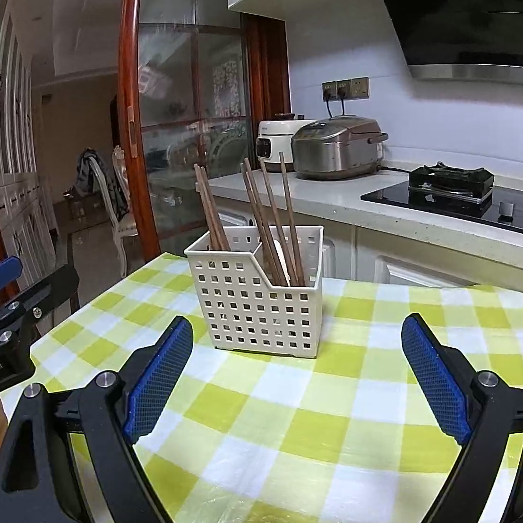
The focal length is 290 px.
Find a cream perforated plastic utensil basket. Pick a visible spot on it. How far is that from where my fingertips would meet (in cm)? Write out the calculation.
Where the fingertips would meet: at (300, 323), depth ≈ 12.9 cm
Cream perforated plastic utensil basket: at (247, 313), depth ≈ 33.2 cm
Forward = object depth - fingertip depth = 33.2 - 12.9 = 20.3 cm
Right of the fingertips ≈ -6.0 cm
Down from the fingertips ≈ 4.6 cm
Distance = √(forward² + right² + down²) = √(20.3² + (-6.0)² + 4.6²) = 21.7 cm
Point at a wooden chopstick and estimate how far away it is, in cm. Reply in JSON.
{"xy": [294, 240], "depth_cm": 35.5}
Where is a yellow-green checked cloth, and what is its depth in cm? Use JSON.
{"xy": [331, 447], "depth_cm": 22.6}
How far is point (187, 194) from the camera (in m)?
1.324
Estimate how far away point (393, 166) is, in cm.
112.8
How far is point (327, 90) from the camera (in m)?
1.250
